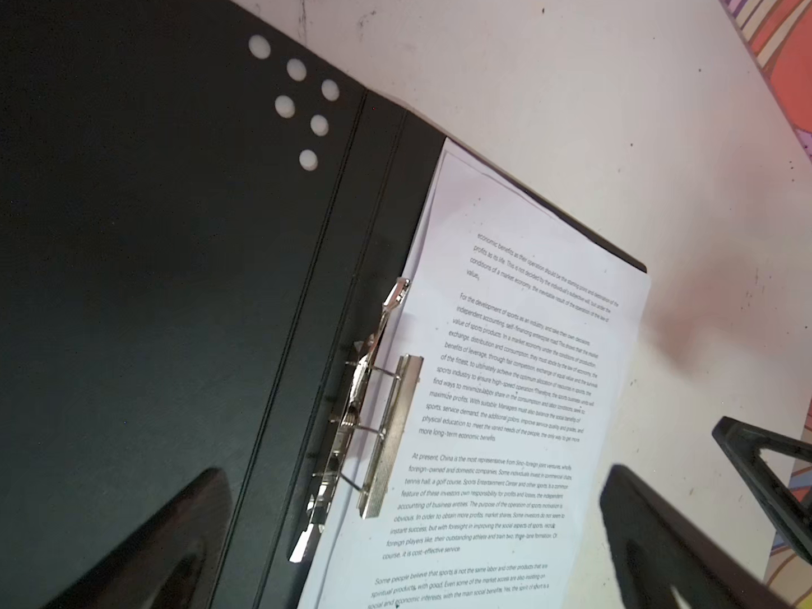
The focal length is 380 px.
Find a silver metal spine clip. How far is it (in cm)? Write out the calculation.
Location: (384, 432)
Opposite edges: (332, 414), (401, 436)
Span in the image = sqrt((401 - 332)^2 + (436 - 414)^2) = 72 px
Physical span: about 3.3 cm
Depth = focal length * physical span / span in the image = 380 * 3.3 / 72 = 17.4 cm
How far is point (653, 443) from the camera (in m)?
0.337
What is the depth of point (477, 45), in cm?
19.5
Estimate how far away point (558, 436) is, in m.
0.264
